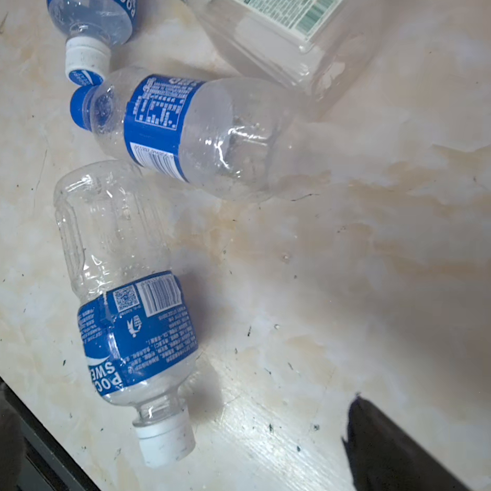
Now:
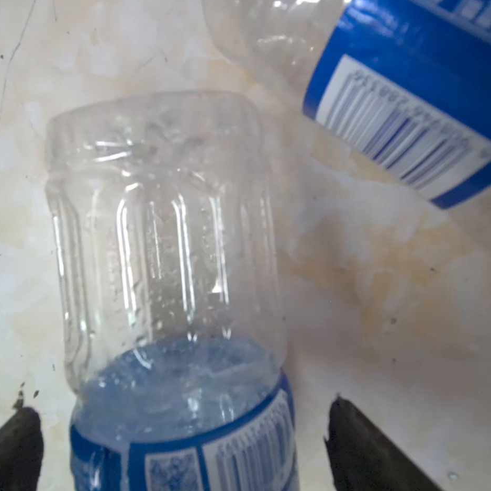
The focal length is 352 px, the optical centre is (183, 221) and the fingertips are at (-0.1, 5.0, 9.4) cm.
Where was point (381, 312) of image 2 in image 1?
[218, 249]
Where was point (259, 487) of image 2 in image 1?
[162, 299]
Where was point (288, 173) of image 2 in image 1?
[162, 197]
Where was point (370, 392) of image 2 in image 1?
[226, 293]
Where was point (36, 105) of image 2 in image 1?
[49, 205]
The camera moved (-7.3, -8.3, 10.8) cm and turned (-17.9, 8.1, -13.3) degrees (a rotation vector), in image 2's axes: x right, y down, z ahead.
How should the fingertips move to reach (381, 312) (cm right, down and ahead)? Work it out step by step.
Same point in image 1: (218, 249)
Lens distortion: small
Corrected for the turn = (218, 249) rotated by (17.9, -8.1, 13.3) degrees = (174, 140)
Parallax in x = 174 - 381 = -207 px
Pixels from centre = 174 - 183 = -9 px
Depth = (focal length × move right - pixels from centre × move ahead) / parallax = (352 × (-7.3) - (-9) × 10.8) / (-207) = (-2569.6 - (-97.2)) / (-207) = -2472.4 / (-207) = 11.9 cm
Right of the camera ≈ 6.7 cm
Down from the camera ≈ 2.9 cm
Offset = (right, down, depth) - fingertips = (6.7, 2.9, 11.9) - (-0.1, 5.0, 9.4) = (6.8, -2.1, 2.5) cm
Between the fingers? no
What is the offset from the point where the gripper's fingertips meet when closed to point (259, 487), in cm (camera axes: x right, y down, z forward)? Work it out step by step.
Same point in image 1: (162, 299)
Lens distortion: small
Corrected for the turn = (162, 299) rotated by (17.9, -8.1, 13.3) degrees = (107, 176)
Parallax in y = 176 - 487 = -311 px
Pixels from centre = 176 - 221 = -45 px
Depth = (focal length × move down - pixels from centre × move ahead) / parallax = (352 × (-8.3) - (-45) × 10.8) / (-311) = (-2921.6 - (-486)) / (-311) = -2435.6 / (-311) = 7.8 cm
Right of the camera ≈ 1.7 cm
Down from the camera ≈ 5.5 cm
Offset = (right, down, depth) - fingertips = (1.7, 5.5, 7.8) - (-0.1, 5.0, 9.4) = (1.8, 0.5, -1.6) cm
Between the fingers? yes
